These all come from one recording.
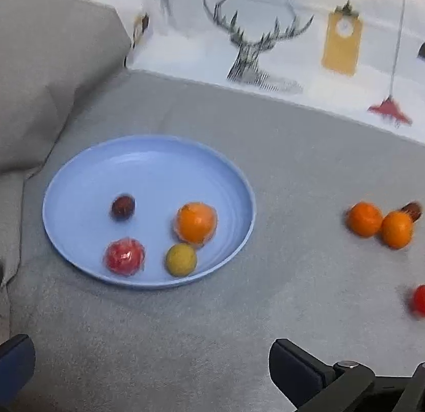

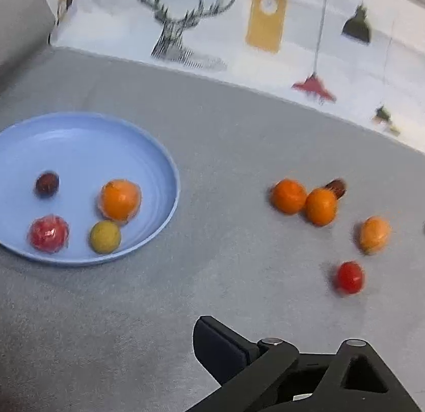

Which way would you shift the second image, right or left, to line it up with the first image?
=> right
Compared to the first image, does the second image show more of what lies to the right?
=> yes
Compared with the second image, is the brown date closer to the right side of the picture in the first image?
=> yes
